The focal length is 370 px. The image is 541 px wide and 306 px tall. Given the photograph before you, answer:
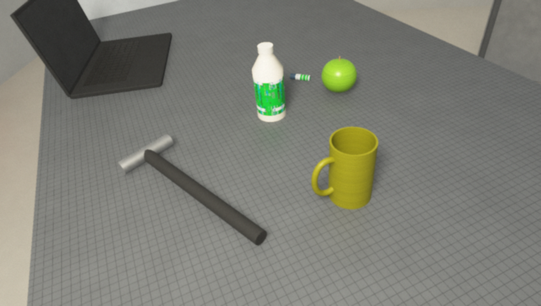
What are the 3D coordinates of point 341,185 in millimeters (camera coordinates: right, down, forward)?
(108, 50, 560)

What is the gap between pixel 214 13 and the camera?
1348mm

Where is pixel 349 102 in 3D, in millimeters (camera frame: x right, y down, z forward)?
(175, -111, 821)

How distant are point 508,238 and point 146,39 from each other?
1100 millimetres

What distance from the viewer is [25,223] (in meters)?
1.883

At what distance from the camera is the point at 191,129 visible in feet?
2.609

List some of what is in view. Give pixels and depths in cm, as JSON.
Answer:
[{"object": "laptop", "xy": [88, 55], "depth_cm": 109.1}, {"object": "bottle", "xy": [268, 85], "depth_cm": 73.3}, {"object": "hammer", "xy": [192, 187], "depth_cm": 62.0}, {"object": "mug", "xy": [349, 168], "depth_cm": 53.2}]

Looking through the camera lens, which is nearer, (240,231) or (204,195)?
(240,231)

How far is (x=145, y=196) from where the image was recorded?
25.56 inches

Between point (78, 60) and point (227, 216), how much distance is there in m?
0.740

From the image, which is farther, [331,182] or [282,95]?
[282,95]

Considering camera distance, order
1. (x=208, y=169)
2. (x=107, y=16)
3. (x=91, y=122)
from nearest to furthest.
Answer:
(x=208, y=169)
(x=91, y=122)
(x=107, y=16)

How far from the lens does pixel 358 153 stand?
0.594 metres

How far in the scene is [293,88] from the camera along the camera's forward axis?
2.914ft

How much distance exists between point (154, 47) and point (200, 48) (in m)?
0.143

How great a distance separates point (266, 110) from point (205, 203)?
10.36 inches

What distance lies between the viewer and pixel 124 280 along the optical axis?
0.522 m

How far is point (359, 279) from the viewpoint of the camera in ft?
1.615
